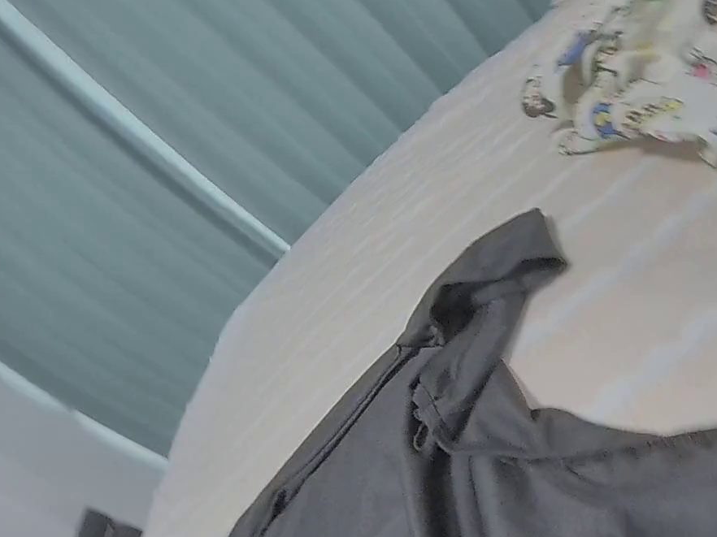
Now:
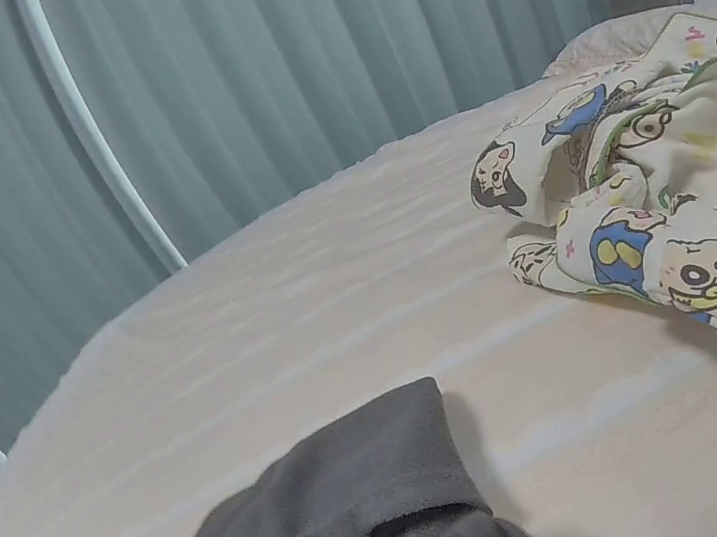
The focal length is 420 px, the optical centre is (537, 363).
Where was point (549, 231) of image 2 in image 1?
[573, 122]
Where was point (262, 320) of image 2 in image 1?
[399, 236]
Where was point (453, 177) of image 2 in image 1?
[505, 108]
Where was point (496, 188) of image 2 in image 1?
[537, 105]
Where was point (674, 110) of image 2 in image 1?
[621, 34]
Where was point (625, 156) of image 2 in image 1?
[602, 67]
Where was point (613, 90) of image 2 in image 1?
[587, 31]
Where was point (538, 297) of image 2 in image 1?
[575, 159]
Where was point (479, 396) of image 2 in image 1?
[552, 209]
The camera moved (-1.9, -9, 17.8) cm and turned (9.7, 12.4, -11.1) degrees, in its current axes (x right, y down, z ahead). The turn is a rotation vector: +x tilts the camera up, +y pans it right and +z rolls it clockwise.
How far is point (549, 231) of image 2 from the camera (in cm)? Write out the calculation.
Match in image 1: (573, 122)
Lens distortion: too large to triangulate
Depth ≈ 27.4 cm
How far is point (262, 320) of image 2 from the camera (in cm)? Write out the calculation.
Match in image 1: (399, 236)
Lens distortion: too large to triangulate
Depth ≈ 35.9 cm
